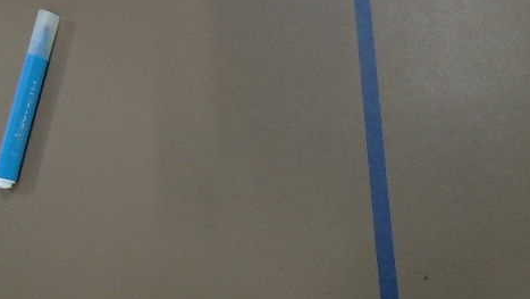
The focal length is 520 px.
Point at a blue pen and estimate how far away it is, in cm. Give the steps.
Pixel: (9, 162)
Edges: (2, 187), (51, 12)
Size in pixels = √((51 − 2)² + (187 − 12)²) = 182 px
Real size ≈ 13.3 cm
Depth = focal length × real size / size in pixels = 520 × 13.3 / 182 = 38.0 cm
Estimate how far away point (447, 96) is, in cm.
31.4
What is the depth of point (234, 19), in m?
0.361
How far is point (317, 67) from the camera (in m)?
0.339
